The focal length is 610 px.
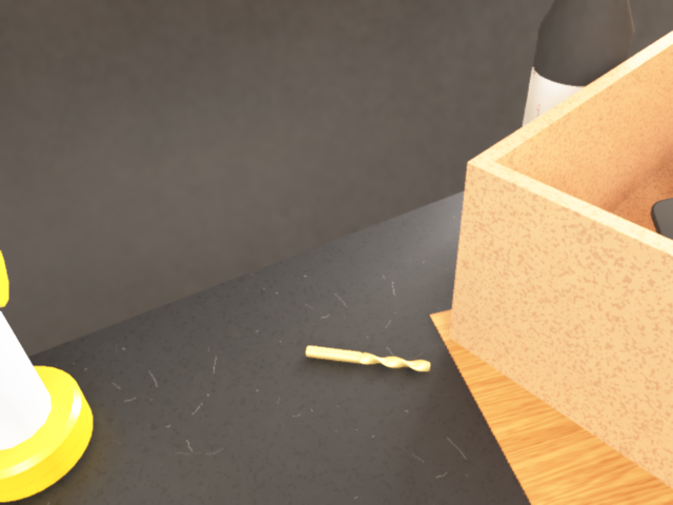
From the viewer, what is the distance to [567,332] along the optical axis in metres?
0.402

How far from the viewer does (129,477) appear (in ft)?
1.396

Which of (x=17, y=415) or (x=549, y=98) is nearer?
(x=17, y=415)

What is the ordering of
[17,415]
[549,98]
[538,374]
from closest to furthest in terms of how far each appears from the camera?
[17,415] → [538,374] → [549,98]

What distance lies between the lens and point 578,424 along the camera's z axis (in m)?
0.438

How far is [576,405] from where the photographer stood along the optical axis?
0.430 m

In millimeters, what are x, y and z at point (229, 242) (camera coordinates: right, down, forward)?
(-159, -15, 911)

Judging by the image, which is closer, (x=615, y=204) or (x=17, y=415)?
(x=17, y=415)

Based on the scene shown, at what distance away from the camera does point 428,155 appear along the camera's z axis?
1.008 m

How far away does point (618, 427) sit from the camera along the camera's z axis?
40.9 centimetres

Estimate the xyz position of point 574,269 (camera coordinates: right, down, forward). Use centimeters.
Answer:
(14.5, 1.1, 37.2)

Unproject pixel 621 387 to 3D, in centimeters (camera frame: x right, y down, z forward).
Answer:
(18.2, 8.6, 39.0)

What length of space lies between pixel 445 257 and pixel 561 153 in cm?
16.0

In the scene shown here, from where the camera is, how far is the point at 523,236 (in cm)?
39.0

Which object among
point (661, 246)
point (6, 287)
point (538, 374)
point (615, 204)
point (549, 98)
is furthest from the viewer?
point (615, 204)

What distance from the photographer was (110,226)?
80.1cm

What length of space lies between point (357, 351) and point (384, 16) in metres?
0.518

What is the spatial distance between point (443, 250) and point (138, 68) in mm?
408

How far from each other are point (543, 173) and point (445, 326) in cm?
14.9

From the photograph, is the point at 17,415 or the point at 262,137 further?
the point at 262,137

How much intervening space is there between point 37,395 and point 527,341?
13.44 inches

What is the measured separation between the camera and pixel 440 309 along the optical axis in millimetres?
532

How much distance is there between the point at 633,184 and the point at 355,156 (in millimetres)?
420
